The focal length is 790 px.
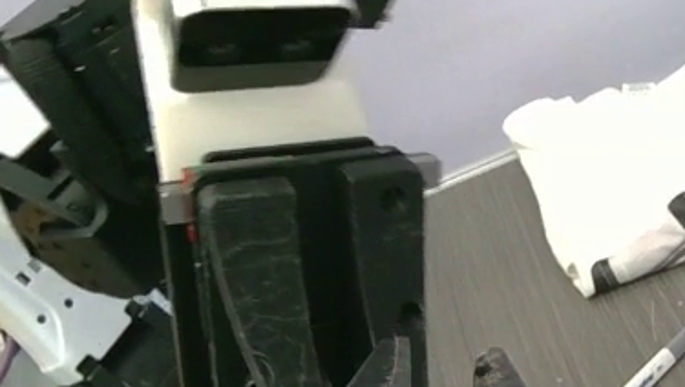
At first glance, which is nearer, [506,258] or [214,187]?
[214,187]

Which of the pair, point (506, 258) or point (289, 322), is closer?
point (289, 322)

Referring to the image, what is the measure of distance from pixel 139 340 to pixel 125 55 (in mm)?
299

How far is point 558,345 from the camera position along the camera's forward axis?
1.775 feet

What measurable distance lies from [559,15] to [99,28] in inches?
23.14

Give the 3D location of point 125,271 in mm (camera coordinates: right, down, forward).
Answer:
(-86, 32, 329)

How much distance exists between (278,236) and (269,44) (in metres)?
0.047

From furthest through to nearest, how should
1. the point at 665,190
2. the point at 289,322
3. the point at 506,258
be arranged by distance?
the point at 506,258 > the point at 665,190 > the point at 289,322

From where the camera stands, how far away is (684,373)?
47.5cm

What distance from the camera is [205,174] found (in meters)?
0.204

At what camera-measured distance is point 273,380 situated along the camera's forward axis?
0.196 metres

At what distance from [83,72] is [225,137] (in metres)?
0.071

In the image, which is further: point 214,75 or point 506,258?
point 506,258

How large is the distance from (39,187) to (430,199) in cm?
45.5

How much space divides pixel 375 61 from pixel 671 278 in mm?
364

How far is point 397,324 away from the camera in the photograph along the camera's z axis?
21.0cm

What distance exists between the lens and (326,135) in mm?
228

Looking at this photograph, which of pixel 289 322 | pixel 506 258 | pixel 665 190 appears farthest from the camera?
pixel 506 258

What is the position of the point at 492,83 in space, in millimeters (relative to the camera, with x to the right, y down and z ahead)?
(152, -111, 796)

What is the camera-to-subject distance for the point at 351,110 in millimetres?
230

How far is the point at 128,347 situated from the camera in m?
0.520

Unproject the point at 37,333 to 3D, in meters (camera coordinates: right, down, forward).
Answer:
(-0.182, 0.086, 0.499)

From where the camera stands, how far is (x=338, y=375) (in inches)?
8.69
